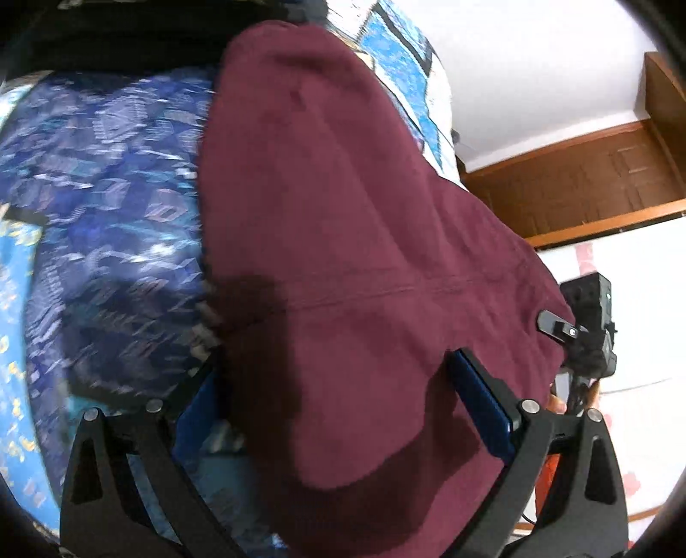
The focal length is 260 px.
Prompt: Find the depth of the surface at (433,352).
Response: Roughly 109 mm

Prompt: Would the surface at (418,105) be farther from the viewpoint than the surface at (289,235)?
Response: Yes

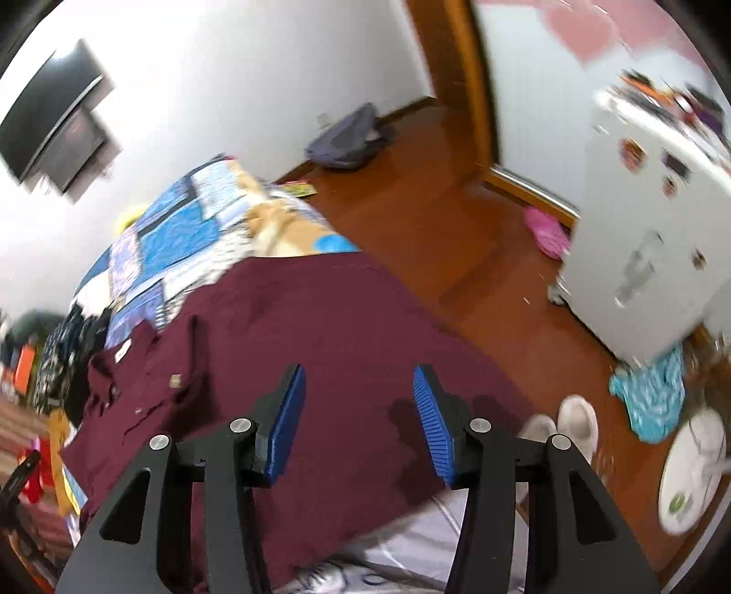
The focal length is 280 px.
Prompt: Find the depth of the surface at (196,263).
Response: Roughly 475 mm

Prompt: Would the surface at (434,331) be farther from the viewpoint than the surface at (553,245)?
Response: No

